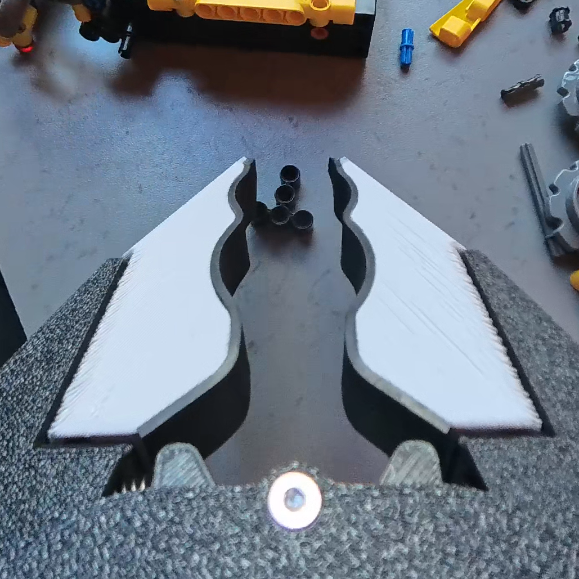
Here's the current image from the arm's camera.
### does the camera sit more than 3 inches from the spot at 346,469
yes

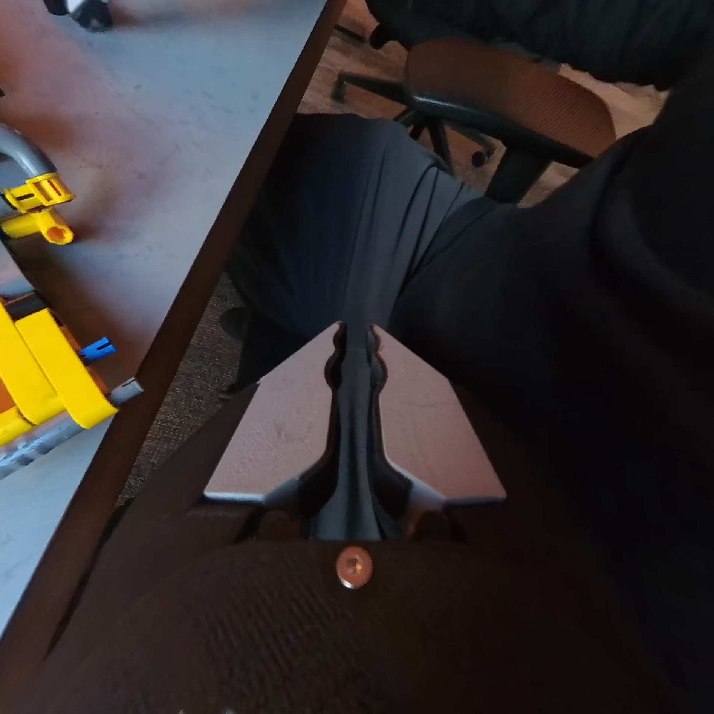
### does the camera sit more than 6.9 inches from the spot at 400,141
yes

